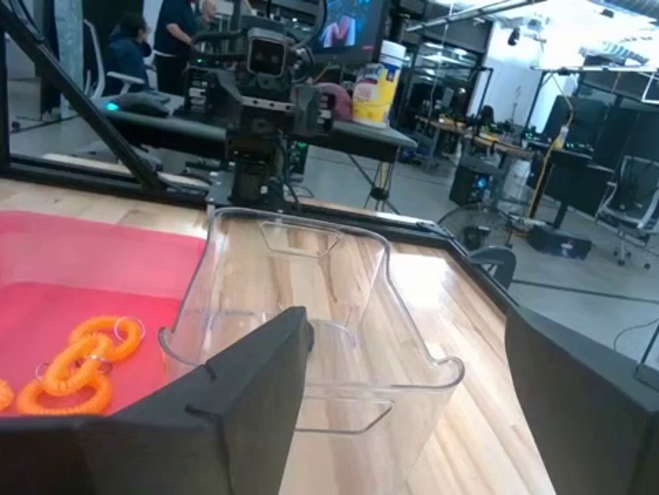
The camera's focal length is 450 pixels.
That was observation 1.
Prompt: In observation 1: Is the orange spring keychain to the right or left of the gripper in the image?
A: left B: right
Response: A

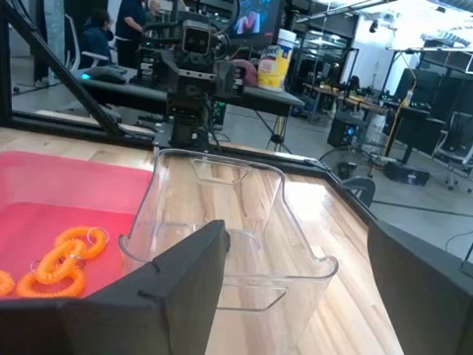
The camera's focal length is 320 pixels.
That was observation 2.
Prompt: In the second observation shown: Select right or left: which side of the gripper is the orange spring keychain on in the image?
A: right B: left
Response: B

